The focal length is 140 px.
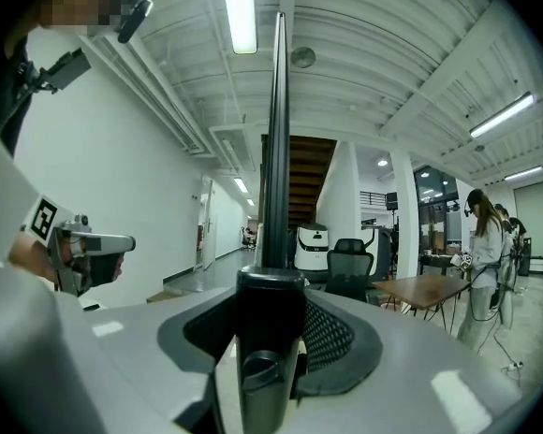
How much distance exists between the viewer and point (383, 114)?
1456mm

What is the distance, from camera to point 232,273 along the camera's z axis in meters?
2.597

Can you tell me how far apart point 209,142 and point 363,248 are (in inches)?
102.52

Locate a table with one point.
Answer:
(428, 286)

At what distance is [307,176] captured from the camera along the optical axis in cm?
288.4

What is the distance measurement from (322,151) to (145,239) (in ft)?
10.117

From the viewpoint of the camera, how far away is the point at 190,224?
246.4 centimetres

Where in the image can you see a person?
(484, 254)

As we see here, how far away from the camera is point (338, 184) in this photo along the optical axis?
231.6 centimetres

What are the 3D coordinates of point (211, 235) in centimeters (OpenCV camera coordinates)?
(-140.0, 42.0, 310.4)

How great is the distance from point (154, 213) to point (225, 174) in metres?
2.012

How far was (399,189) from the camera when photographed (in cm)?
175.9

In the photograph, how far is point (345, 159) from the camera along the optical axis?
2074 millimetres

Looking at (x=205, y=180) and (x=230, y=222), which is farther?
(x=230, y=222)

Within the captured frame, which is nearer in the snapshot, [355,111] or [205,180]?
[355,111]

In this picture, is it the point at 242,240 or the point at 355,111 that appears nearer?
the point at 355,111

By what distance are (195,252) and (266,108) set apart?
2.841 metres

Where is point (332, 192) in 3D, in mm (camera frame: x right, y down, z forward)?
(1148, -468, 2519)

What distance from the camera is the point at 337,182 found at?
233.6 cm
